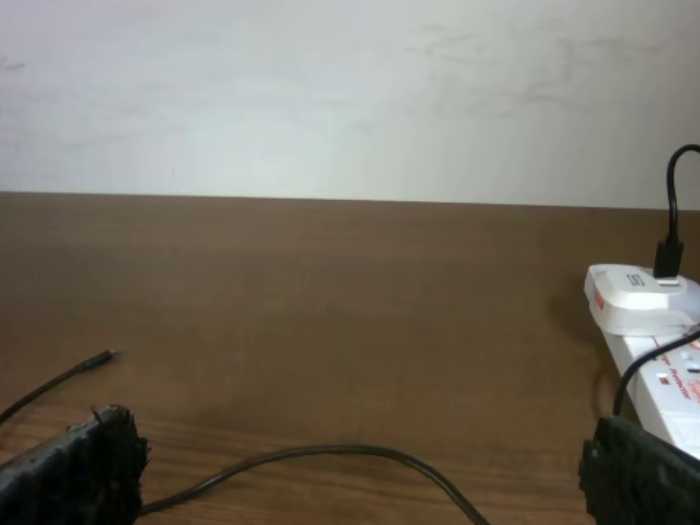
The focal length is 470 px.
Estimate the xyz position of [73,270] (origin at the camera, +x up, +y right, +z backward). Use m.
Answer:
(-0.008, -0.292, -0.509)

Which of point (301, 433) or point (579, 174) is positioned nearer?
point (301, 433)

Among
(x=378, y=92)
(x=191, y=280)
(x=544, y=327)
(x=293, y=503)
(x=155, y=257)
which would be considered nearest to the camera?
(x=293, y=503)

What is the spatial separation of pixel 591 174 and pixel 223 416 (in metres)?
0.502

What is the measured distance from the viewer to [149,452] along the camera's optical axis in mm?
299

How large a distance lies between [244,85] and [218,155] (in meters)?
0.103

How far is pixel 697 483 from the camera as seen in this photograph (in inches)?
2.53

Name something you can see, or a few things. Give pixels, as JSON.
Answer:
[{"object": "cable", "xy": [328, 449]}]

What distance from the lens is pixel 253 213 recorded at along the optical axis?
61.5 centimetres

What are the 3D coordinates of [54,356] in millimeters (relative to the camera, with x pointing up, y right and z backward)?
(-75, -236, -385)

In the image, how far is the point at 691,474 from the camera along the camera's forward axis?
0.066 m

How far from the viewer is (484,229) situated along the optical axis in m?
0.549

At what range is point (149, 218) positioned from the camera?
2.034 feet

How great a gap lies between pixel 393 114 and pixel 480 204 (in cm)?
16.1

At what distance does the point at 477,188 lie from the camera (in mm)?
604

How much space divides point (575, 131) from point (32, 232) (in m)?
0.670

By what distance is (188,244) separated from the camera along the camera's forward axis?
1.798ft

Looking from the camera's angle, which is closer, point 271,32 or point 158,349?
point 158,349
